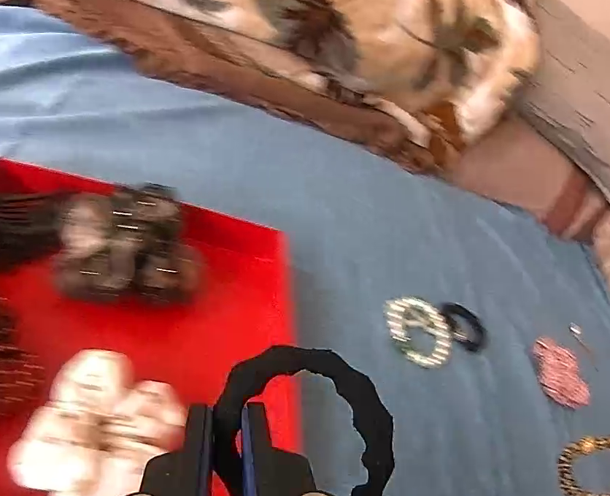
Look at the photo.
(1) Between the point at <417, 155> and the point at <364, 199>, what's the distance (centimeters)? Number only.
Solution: 17.5
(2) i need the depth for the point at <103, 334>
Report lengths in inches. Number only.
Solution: 10.2
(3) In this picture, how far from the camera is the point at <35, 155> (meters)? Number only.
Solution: 0.336
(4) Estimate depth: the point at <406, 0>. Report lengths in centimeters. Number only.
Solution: 49.0
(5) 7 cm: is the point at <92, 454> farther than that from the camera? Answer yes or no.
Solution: yes
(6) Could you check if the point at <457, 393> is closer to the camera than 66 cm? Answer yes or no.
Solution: yes
